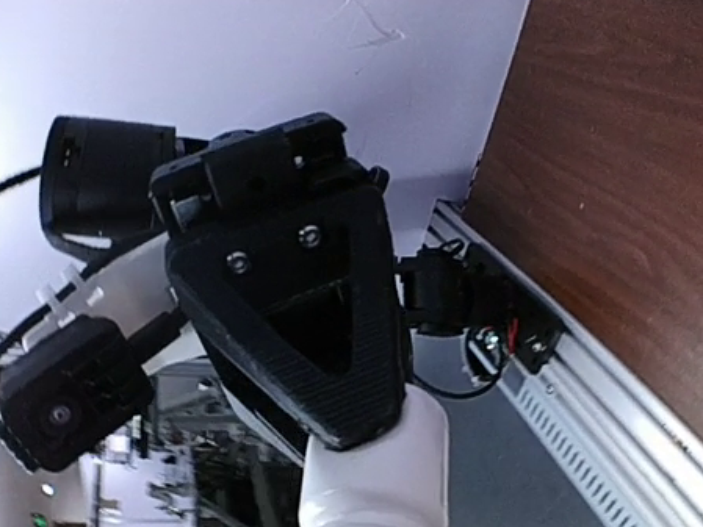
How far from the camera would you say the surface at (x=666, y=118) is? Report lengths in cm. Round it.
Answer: 41 cm.
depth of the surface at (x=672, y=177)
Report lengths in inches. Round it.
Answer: 16 in.
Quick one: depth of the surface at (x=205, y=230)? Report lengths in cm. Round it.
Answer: 15 cm.
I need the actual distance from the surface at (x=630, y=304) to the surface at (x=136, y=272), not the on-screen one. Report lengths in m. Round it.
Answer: 0.42 m.
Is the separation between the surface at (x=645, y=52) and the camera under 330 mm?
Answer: No.
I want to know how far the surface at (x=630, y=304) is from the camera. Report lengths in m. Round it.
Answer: 0.44 m.
